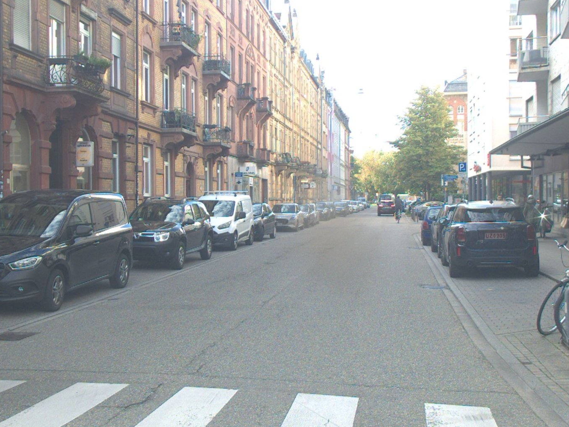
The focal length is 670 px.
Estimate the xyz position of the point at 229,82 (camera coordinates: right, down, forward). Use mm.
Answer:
(-3078, -6926, 37135)

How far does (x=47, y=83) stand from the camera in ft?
62.3

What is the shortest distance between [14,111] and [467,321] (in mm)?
13102

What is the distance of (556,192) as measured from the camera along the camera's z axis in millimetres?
28334

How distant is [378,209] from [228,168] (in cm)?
3330

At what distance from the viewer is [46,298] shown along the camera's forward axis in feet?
32.7

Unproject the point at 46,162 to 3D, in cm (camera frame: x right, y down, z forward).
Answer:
(-684, -141, 1907)

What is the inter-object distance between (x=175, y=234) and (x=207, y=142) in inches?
785

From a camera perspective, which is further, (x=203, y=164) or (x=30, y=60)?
(x=203, y=164)

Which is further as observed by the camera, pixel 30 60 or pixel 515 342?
pixel 30 60

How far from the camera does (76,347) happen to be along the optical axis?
7.63 metres

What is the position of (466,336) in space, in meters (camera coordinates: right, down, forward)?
(2.16, 1.39, 8.13)

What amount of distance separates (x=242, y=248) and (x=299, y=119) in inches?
1971

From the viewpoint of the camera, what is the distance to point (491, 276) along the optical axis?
14.6 m

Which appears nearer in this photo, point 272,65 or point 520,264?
point 520,264

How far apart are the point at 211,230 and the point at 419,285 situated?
24.8ft

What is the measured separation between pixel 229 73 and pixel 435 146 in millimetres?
37446

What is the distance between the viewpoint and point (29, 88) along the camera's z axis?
18000mm

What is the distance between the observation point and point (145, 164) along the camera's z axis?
27.6 metres

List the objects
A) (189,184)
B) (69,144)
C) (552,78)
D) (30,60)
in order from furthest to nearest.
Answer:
1. (189,184)
2. (552,78)
3. (69,144)
4. (30,60)

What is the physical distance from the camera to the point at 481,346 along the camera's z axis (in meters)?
7.61

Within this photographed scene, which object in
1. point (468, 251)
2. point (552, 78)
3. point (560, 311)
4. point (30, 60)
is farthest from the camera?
point (552, 78)

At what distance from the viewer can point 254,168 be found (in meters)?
43.2
